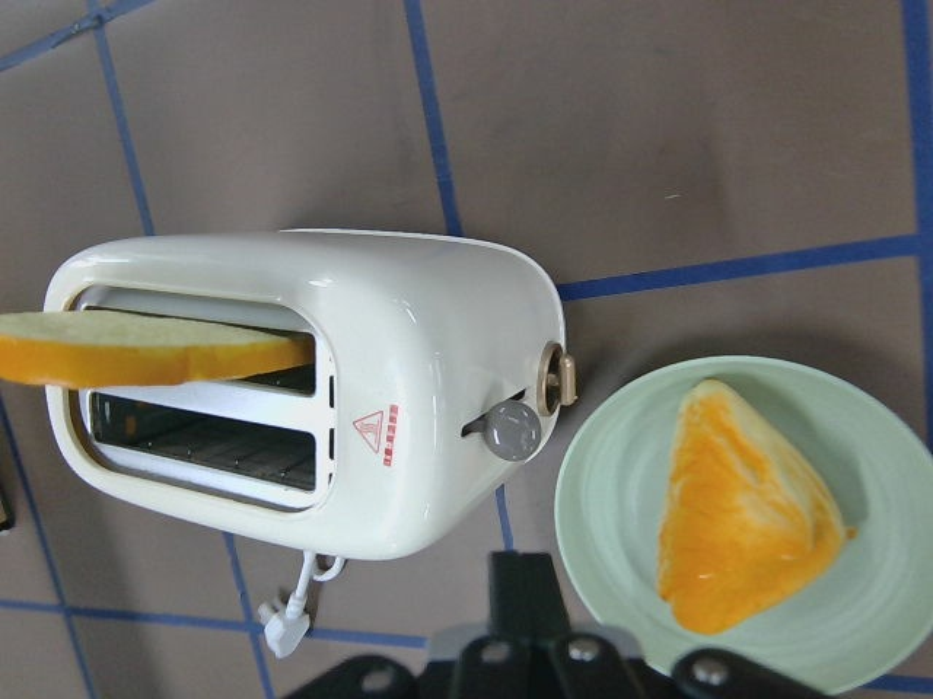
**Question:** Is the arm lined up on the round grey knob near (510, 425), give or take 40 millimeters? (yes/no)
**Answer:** yes

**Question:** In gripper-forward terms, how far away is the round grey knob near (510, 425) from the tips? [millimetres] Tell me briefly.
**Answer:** 104 millimeters.

